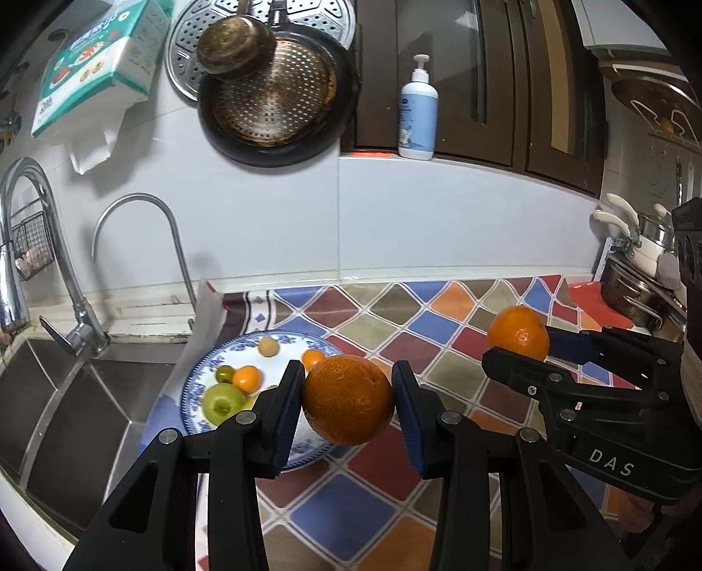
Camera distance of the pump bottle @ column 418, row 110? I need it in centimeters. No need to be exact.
Roughly 34 centimeters from the viewpoint.
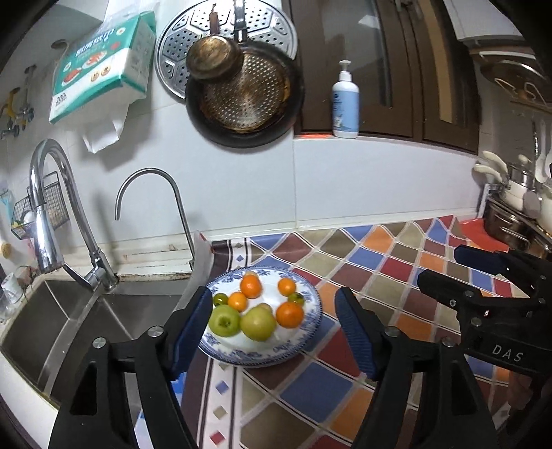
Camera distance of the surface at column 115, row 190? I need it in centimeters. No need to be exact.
Roughly 41 centimeters from the viewpoint.
